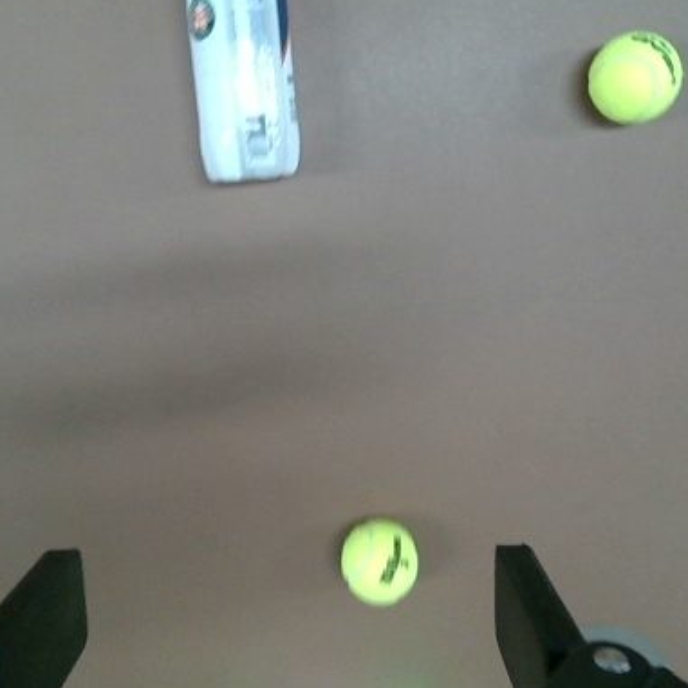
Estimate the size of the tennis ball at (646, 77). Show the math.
Actual size ≈ 6.6 cm
Opposite edges: (589, 77), (683, 77)
Size in pixels = 683 - 589 = 94 px
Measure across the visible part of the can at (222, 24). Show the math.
Actual size ≈ 7.2 cm
Opposite edges: (188, 27), (287, 19)
Size in pixels = √((287 - 188)² + (27 - 19)²) = 99 px
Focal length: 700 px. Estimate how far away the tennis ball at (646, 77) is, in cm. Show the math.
Distance from the camera = focal length × actual size / size in pixels = 700 × 6.6 / 94 = 49.1 cm
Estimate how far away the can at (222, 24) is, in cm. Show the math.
Distance from the camera = focal length × actual size / size in pixels = 700 × 7.2 / 99 = 50.9 cm
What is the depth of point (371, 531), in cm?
61.5
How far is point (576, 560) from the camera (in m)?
0.66
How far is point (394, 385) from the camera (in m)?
0.62
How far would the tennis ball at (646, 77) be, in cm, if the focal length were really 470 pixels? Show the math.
Distance from the camera = focal length × actual size / size in pixels = 470 × 6.6 / 94 = 33.0 cm
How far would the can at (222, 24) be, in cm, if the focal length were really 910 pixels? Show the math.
Distance from the camera = focal length × actual size / size in pixels = 910 × 7.2 / 99 = 66.2 cm
